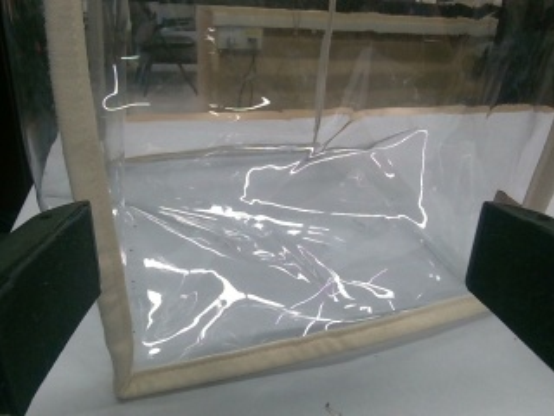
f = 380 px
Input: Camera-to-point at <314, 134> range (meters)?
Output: roughly 0.443m
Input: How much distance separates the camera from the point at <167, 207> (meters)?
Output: roughly 0.273m
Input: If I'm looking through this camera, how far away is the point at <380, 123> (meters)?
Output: roughly 0.499m
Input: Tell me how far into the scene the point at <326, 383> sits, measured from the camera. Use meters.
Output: roughly 0.165m
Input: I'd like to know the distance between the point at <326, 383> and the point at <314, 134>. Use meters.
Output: roughly 0.322m
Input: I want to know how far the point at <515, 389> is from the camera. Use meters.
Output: roughly 0.175m
